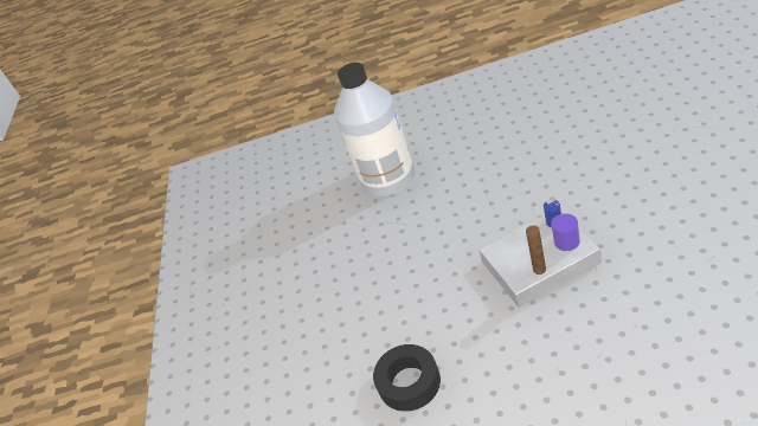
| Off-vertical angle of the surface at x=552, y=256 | 90° |
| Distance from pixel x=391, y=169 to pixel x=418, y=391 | 28.6 cm |
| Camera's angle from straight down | 48° |
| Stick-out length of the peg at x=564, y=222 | 2.7 cm |
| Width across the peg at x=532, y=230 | 1.2 cm |
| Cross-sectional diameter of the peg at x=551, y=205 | 1.6 cm |
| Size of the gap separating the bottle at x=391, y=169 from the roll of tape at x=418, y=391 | 23.1 cm |
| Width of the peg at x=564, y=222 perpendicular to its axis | 2.5 cm |
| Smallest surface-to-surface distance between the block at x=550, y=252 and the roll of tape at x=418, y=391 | 9.8 cm |
